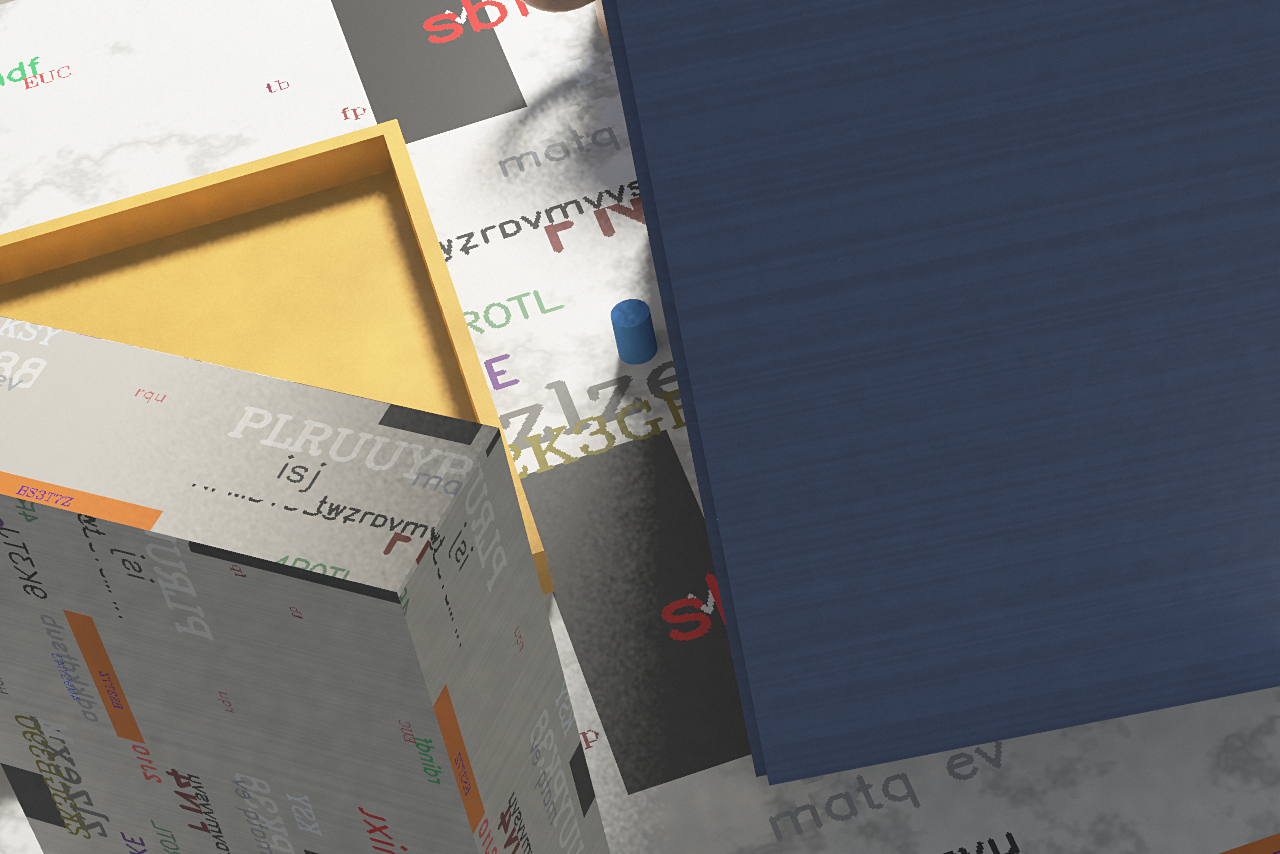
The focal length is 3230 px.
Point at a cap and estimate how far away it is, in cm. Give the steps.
Location: (633, 331)
Edges: (627, 299), (640, 363)
Size in pixels = √((640 - 627)² + (363 - 299)²) = 65 px
Real size ≈ 2.3 cm
Depth = focal length · real size / size in pixels = 3230 · 2.3 / 65 = 114.3 cm
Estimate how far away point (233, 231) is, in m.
1.21
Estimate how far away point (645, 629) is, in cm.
105.3
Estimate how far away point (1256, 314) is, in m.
0.88
